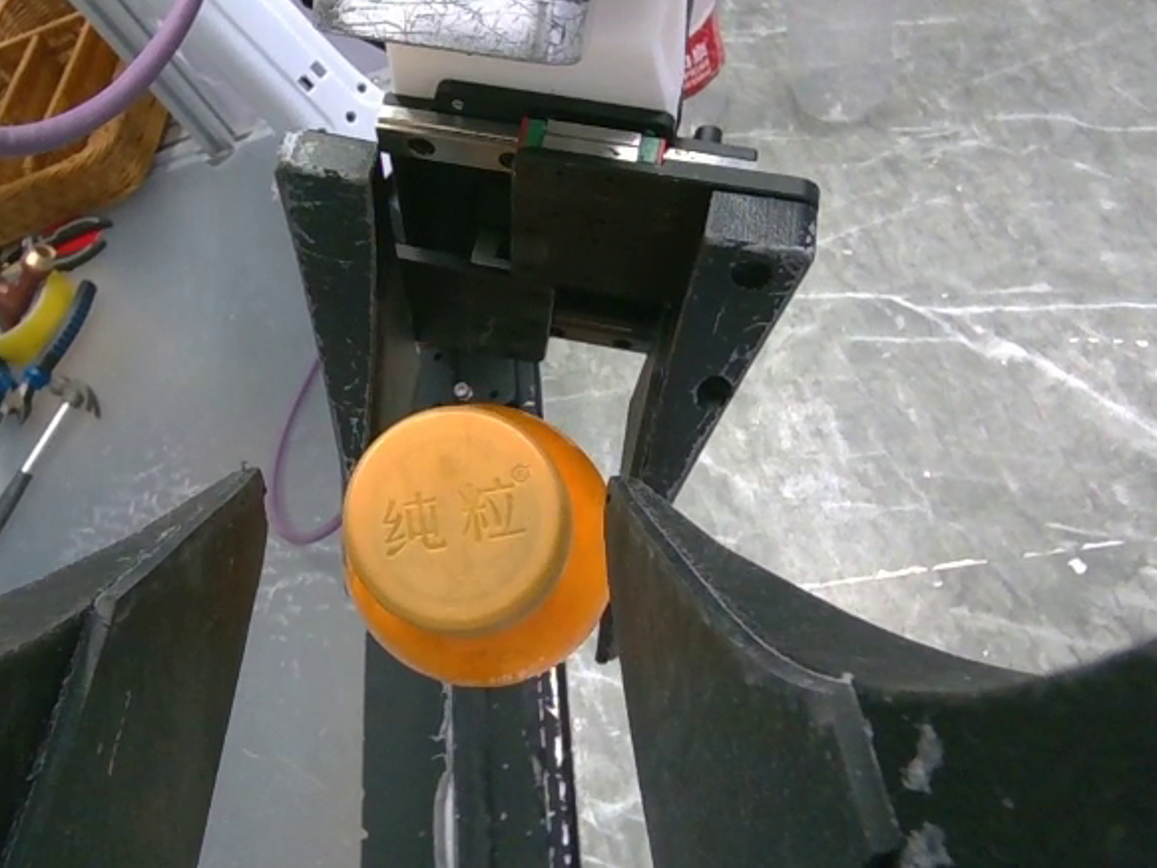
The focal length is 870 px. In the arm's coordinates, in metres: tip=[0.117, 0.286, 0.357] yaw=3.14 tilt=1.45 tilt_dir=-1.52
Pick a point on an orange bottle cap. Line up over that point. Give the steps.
Orange bottle cap: at (470, 520)
Going straight down, the gripper lands at: (430, 494)
Error right in the picture ≈ 0.006 m
Error up in the picture ≈ -0.005 m
Picture right, in the arm's axes = (cos(yaw), sin(yaw)) = (cos(3.14), sin(3.14)) = (-1.000, 0.002)
Picture up, in the arm's axes = (-sin(yaw), cos(yaw)) = (-0.002, -1.000)
Move = error right × picture right + error up × picture up = 0.006 × (-1.000, 0.002) + (-0.005) × (-0.002, -1.000) = (-0.006, 0.005) m
Target = tip + move = (0.117, 0.286) + (-0.006, 0.005) = (0.111, 0.291) m
Length of the move = √((-0.006)² + 0.005²) = 0.008 m
Lined up before moving (within 0.02 m)? 0.008 < 0.02, so yes
